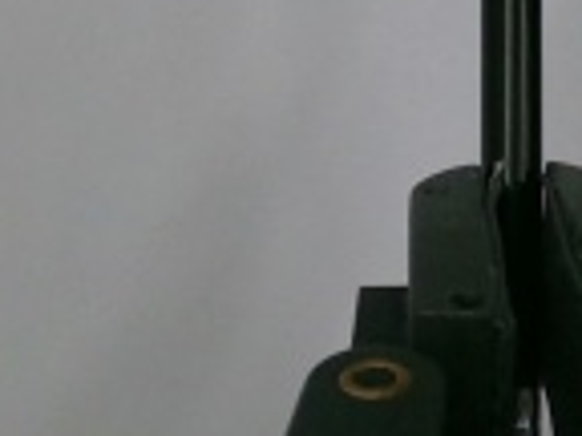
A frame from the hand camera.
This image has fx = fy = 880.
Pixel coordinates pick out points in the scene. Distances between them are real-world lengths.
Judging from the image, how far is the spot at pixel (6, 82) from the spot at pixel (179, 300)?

0.062 m

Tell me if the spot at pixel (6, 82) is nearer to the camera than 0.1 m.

No

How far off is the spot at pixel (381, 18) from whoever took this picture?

0.185 m

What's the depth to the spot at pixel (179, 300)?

0.178 m

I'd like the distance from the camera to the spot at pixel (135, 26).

0.194 m

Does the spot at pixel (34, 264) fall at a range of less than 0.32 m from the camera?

Yes

